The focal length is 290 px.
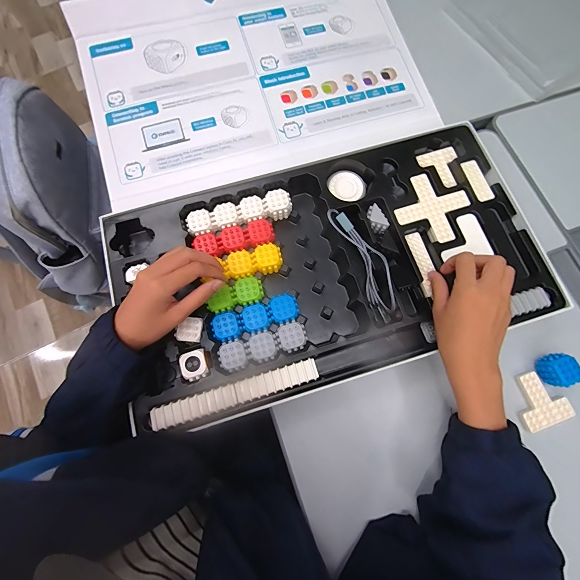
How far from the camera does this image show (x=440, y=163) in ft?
1.38

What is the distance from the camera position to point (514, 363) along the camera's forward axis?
383 mm

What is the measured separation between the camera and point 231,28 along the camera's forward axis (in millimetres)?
500

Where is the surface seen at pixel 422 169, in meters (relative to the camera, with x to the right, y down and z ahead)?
(0.188, -0.171, 0.405)

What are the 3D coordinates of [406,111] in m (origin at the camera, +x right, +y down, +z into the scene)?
(0.195, -0.299, 0.479)

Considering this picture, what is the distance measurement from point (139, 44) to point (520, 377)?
2.535ft

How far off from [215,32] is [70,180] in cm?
35.9

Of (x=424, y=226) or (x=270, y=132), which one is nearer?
(x=424, y=226)

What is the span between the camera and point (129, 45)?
0.48 meters

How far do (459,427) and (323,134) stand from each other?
17.92 inches

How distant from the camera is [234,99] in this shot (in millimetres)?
472

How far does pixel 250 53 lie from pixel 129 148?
0.26 m

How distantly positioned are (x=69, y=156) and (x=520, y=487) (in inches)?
30.78

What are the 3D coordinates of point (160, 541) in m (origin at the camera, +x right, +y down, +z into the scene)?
(-0.093, 0.181, 0.206)

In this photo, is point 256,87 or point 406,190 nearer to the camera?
point 406,190

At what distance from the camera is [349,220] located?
38.9 cm

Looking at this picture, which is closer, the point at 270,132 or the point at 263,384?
the point at 263,384

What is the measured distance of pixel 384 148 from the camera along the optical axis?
16.20 inches

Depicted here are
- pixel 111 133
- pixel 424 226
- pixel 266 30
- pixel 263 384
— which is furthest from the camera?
pixel 266 30

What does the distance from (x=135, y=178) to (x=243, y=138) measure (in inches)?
7.06

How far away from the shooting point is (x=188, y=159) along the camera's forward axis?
45.2 cm

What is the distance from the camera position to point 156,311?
29.3cm

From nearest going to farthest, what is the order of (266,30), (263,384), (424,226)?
1. (263,384)
2. (424,226)
3. (266,30)
